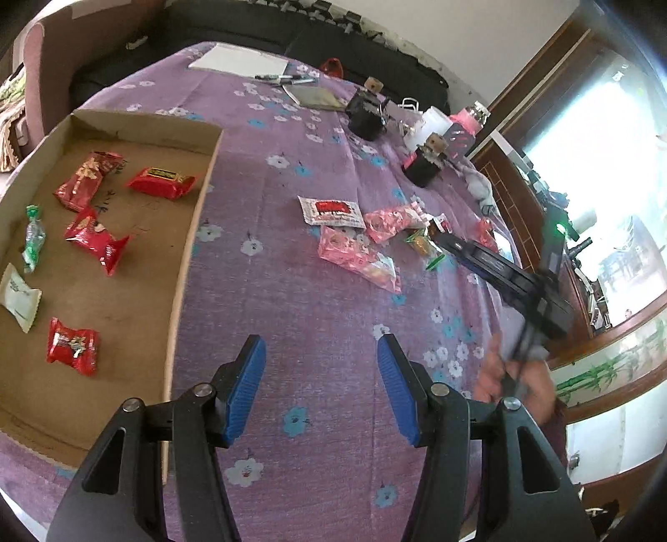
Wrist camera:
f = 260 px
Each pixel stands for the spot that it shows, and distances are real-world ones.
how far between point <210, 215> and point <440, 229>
11.3 inches
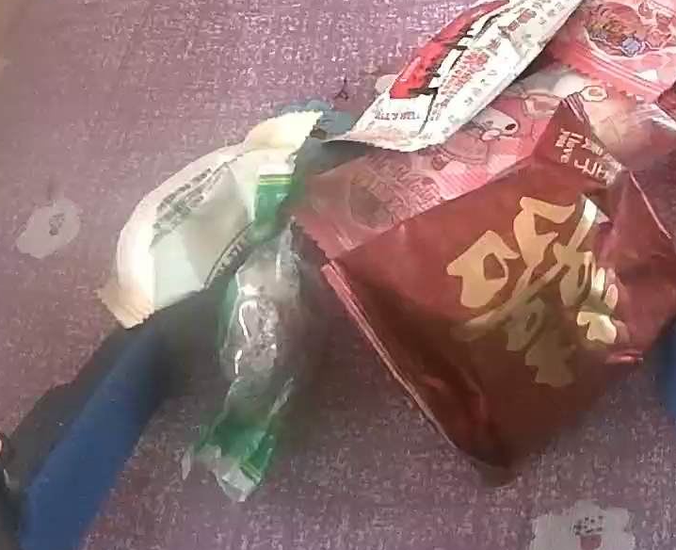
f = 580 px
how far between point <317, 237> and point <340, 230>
0.2 inches
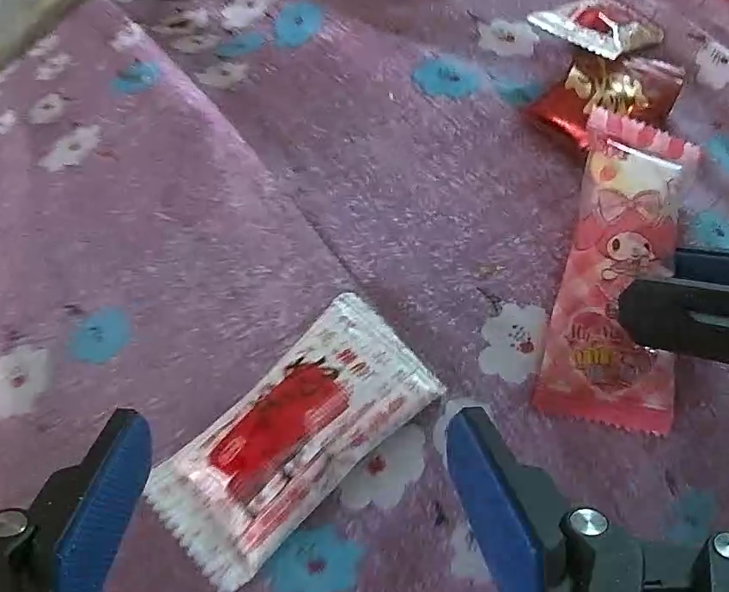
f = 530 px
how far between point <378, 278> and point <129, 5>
8.4 inches
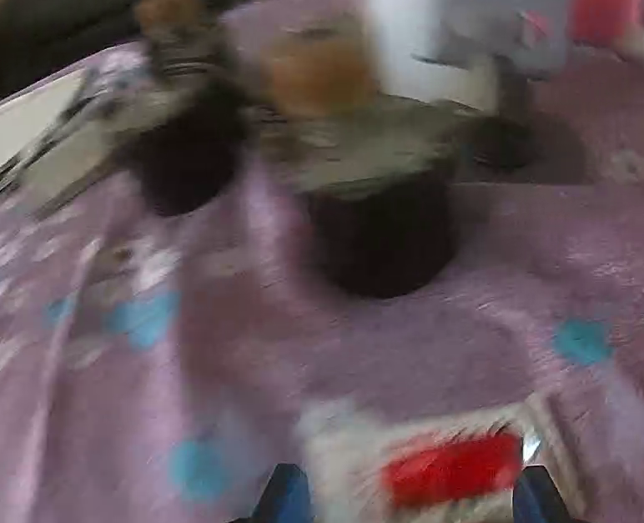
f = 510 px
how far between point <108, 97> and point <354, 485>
14.9 inches
